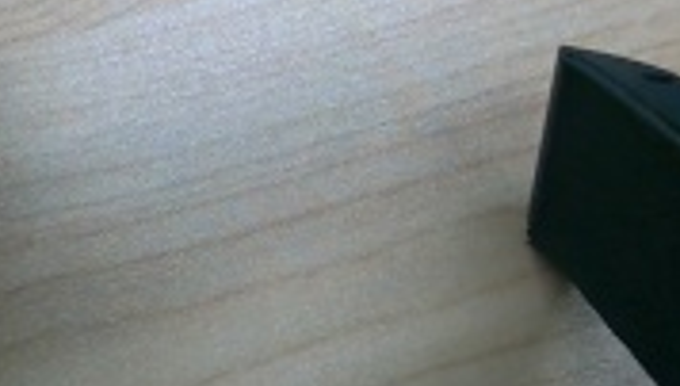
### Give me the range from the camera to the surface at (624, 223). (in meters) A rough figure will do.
0.09m.

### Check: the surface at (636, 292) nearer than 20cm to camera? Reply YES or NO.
YES

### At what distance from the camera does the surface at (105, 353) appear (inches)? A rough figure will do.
Close to 4in.

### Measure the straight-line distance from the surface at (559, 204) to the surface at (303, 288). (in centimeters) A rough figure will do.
3cm

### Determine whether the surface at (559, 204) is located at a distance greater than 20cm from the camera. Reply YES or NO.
NO

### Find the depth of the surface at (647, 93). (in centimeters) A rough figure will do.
The camera is 8cm from the surface at (647, 93).

